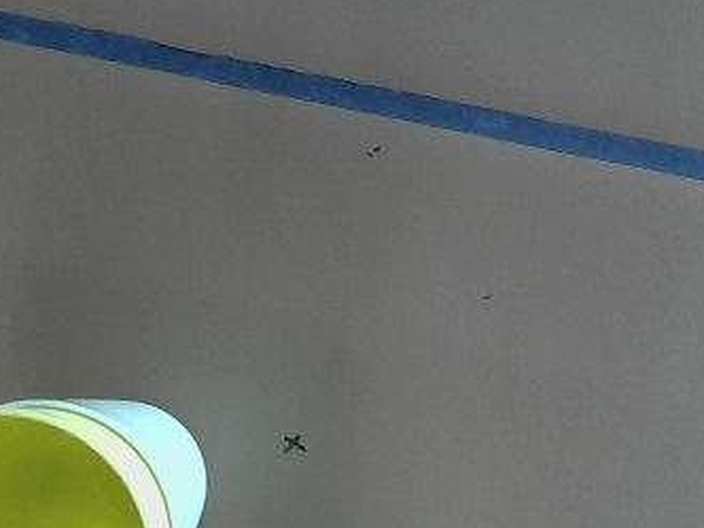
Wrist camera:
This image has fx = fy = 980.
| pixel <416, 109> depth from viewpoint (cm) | 34.2 |
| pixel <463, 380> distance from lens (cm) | 34.0 |
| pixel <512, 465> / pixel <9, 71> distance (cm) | 22.3 |
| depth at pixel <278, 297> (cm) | 34.4 |
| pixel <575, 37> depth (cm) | 33.9 |
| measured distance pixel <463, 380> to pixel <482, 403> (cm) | 1.1 |
